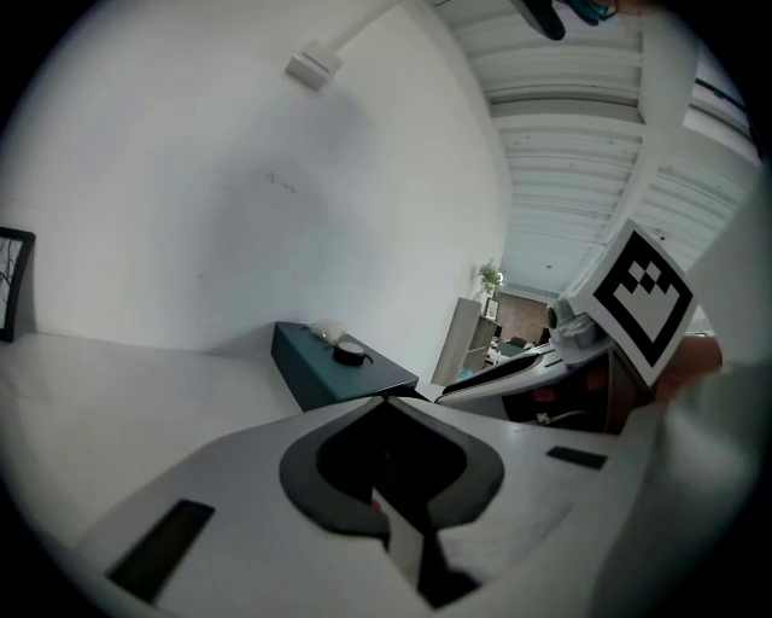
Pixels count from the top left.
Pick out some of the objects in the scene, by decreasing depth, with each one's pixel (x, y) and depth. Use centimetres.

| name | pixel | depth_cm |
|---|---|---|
| green potted plant | [491, 278] | 91.3 |
| grey cabinet | [469, 336] | 87.3 |
| black tape roll | [346, 353] | 24.8 |

